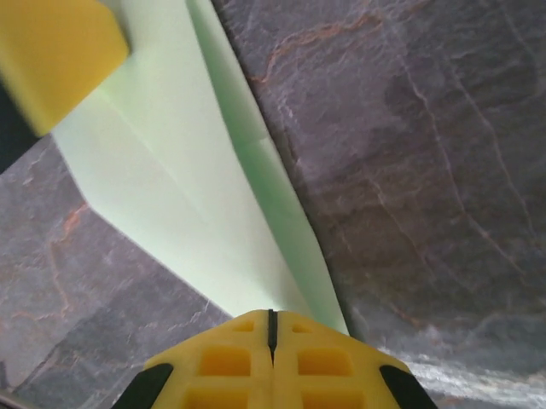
**Is the distance from the camera to the folded green paper at (183, 183) greater than the distance to the spot at (514, 233)? (Y/N)**
Y

**Compare the spot at (241, 168) with the spot at (275, 333): which one is closer to the camera?**
the spot at (275, 333)

**Please verify whether the lens is less than 85 mm from the spot at (87, 151). (Y/N)**
N

**Does the gap between the lens and the spot at (102, 384) exceed 420 mm? (Y/N)**
N

**What distance separates the spot at (230, 164) from the camera?**
100 mm

**Along the viewing direction, how far away is the spot at (92, 117)?**
121 mm

